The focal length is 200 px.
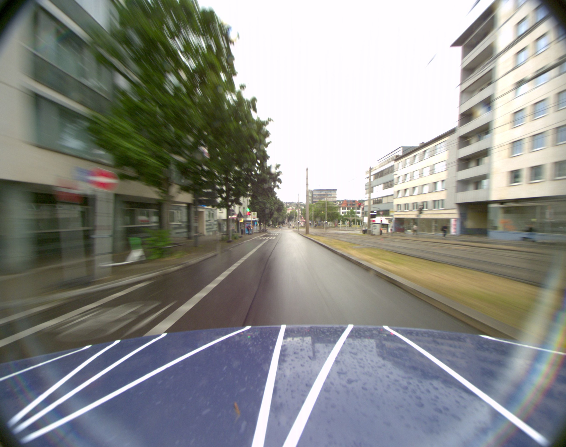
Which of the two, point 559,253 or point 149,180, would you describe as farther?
point 149,180

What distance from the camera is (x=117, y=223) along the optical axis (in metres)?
9.82

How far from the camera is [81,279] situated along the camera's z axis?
243 inches

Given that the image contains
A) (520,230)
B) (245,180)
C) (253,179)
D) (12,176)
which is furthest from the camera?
(520,230)

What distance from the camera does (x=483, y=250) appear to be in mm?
11284

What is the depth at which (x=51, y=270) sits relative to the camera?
284 inches

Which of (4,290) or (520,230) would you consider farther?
(520,230)

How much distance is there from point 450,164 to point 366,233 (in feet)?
47.5

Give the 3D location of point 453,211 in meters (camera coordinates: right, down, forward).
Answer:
(22.74, -1.92, 26.67)

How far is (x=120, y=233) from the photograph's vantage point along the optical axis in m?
9.99

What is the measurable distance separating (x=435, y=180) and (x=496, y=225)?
11.0m

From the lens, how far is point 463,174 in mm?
24519

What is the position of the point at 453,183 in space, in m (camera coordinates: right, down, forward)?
(22.78, -5.68, 26.76)

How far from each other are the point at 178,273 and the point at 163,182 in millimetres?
4297

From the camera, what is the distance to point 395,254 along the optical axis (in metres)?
9.79

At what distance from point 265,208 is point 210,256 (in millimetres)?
30791

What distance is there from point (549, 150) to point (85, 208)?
111ft

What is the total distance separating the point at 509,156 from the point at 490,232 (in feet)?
25.9

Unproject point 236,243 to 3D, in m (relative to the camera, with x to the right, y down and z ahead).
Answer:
(-4.02, 1.48, 16.81)

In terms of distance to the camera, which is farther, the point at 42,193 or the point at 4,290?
the point at 42,193

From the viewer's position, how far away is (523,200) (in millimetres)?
18921

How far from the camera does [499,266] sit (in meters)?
7.02

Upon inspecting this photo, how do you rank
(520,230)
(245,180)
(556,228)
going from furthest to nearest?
(520,230), (245,180), (556,228)
